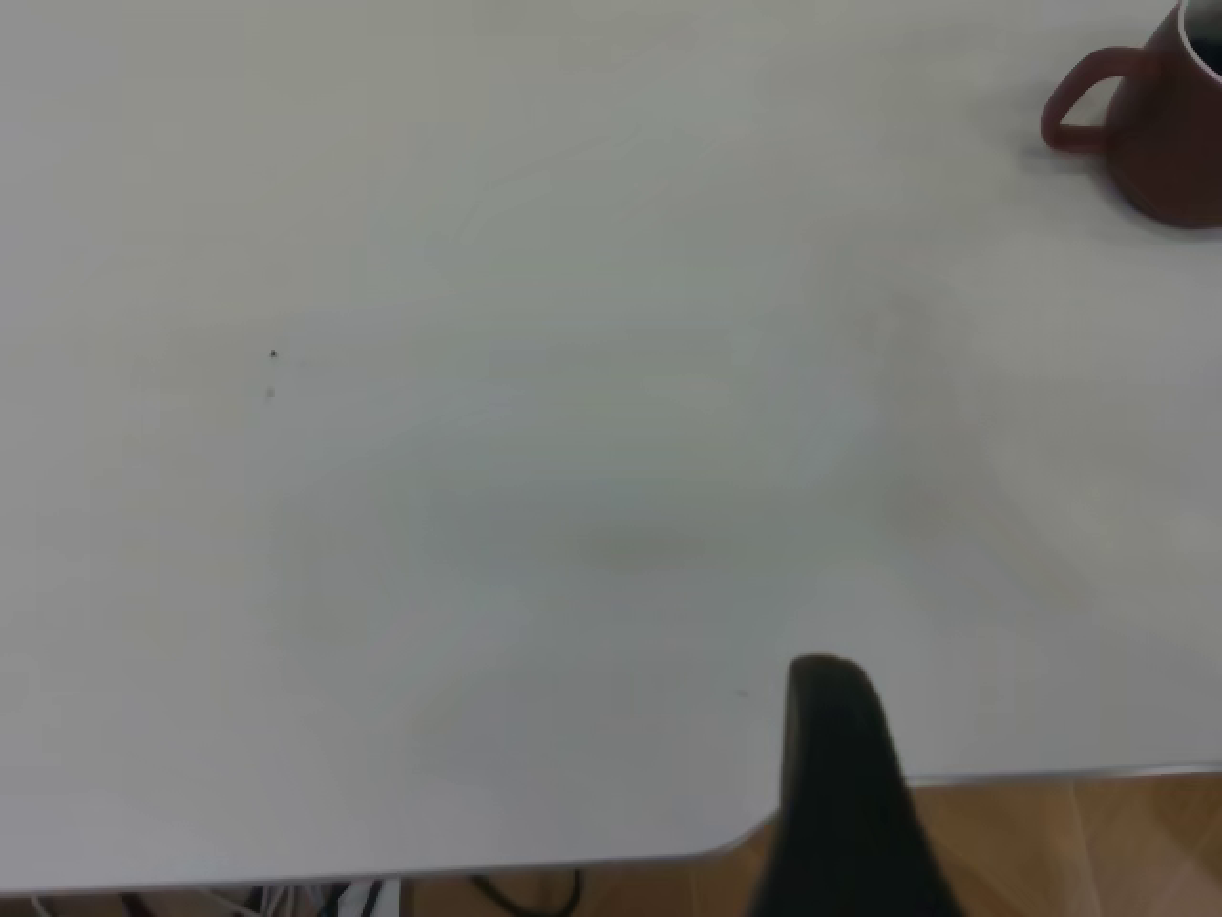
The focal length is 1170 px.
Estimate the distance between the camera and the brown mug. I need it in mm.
The brown mug sits about 522 millimetres away.

